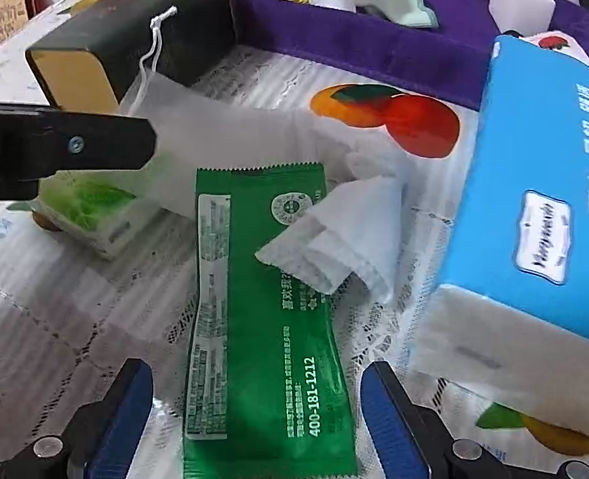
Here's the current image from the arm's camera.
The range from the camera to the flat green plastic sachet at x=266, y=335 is 0.135 m.
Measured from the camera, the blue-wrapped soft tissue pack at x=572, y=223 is 0.095 m away.
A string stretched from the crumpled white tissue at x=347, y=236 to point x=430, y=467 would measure 0.091 m.
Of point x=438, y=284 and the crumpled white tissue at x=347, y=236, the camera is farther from the crumpled white tissue at x=347, y=236.
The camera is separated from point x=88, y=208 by 0.153 m.
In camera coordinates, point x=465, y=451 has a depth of 0.072 m.
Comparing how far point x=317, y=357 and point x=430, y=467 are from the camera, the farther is point x=317, y=357.
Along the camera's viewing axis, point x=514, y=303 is 0.086 m out.
